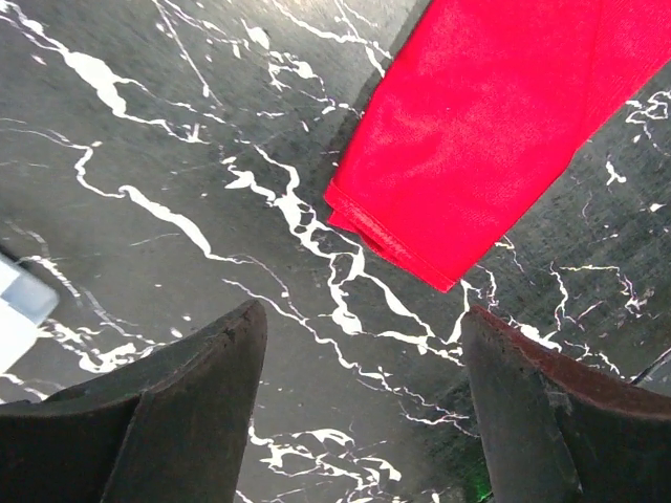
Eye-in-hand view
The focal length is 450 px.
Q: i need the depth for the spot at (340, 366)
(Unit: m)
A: 0.266 m from the camera.
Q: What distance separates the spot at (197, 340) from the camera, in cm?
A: Approximately 10.9 cm.
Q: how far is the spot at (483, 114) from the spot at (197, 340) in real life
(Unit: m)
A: The distance is about 0.147 m.
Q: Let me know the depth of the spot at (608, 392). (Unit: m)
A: The depth is 0.072 m.
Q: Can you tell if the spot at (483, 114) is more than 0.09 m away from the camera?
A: Yep
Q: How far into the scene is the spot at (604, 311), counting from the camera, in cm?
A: It's 26.0 cm away.
